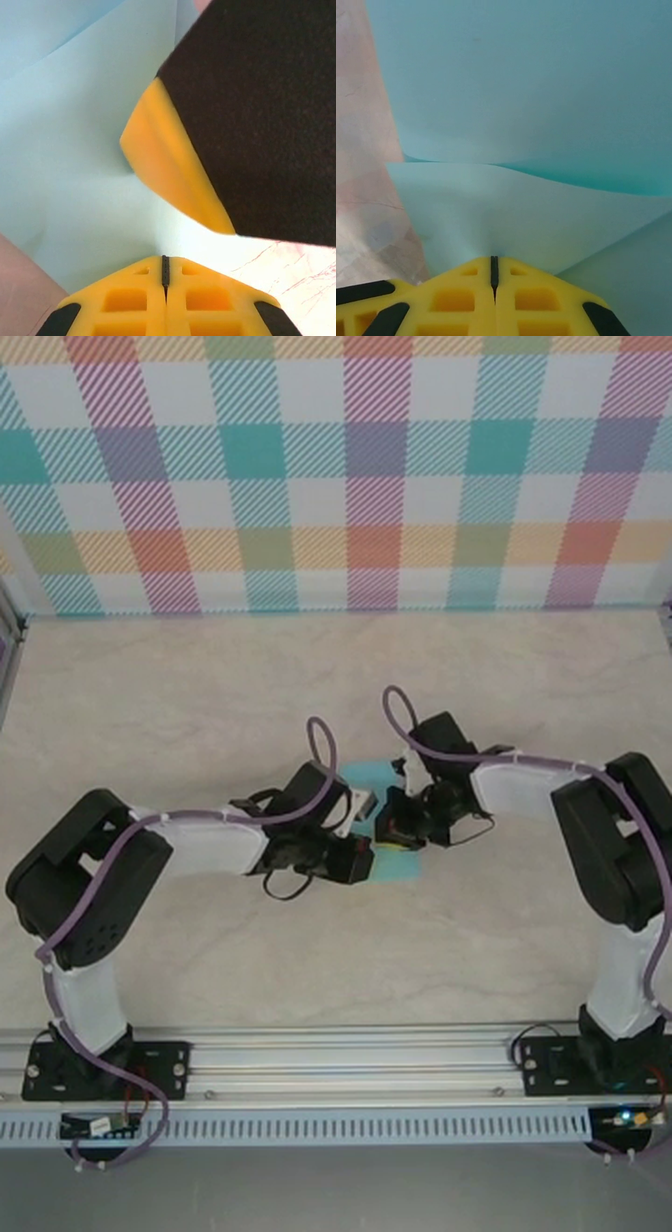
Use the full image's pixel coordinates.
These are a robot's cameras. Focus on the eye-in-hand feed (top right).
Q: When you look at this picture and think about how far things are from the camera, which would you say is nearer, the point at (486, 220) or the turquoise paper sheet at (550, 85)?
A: turquoise paper sheet at (550, 85)
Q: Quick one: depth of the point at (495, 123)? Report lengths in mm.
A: 77
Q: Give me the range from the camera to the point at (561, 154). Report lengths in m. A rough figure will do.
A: 0.07
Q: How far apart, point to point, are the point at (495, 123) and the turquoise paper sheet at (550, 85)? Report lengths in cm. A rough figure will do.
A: 2
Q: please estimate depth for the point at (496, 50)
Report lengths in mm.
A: 69
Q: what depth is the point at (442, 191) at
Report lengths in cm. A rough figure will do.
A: 10
